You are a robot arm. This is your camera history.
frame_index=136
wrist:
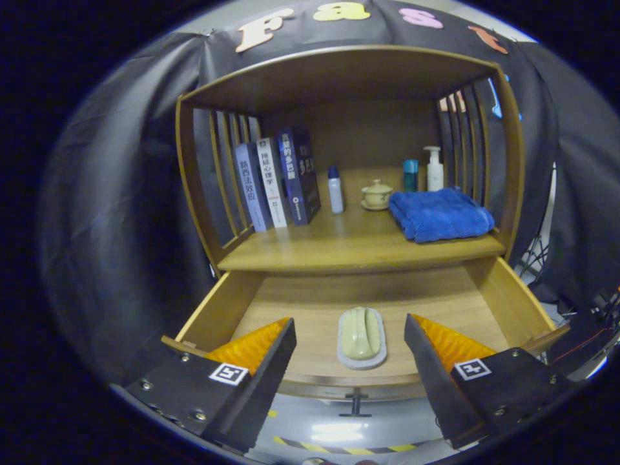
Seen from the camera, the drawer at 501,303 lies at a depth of 0.226 m.
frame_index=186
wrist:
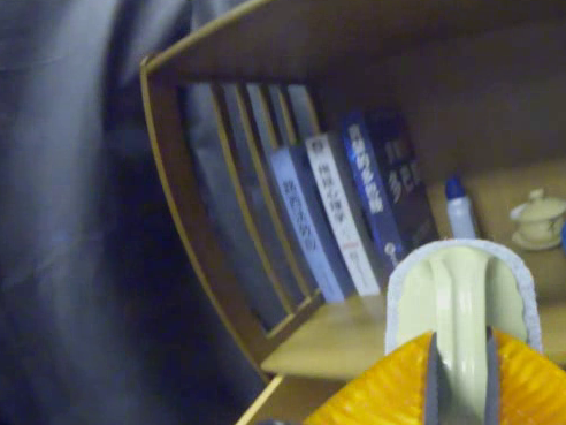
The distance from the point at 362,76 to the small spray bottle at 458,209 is 0.305 m.
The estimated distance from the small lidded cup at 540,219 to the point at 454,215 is 0.116 m.
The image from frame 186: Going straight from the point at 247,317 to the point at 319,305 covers 0.140 m.
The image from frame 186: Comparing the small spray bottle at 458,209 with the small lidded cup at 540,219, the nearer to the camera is the small lidded cup.
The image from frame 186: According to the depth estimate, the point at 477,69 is 0.479 m from the camera.
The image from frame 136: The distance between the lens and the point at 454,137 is 0.389 m.
